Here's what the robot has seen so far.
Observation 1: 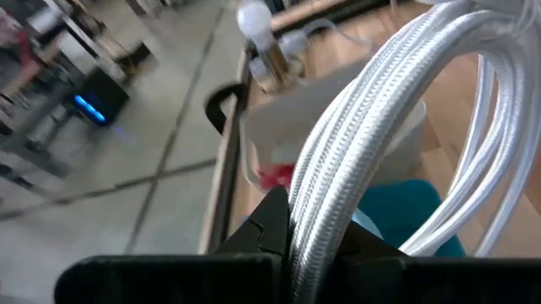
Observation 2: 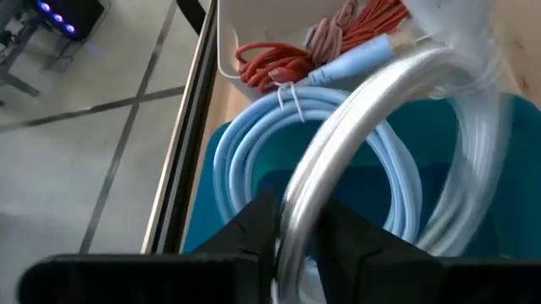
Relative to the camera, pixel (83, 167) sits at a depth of 1.87 m.
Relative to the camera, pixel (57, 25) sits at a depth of 2.69 m.
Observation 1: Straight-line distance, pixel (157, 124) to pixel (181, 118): 0.32 m.
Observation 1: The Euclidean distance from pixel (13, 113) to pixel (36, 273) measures 1.62 m.
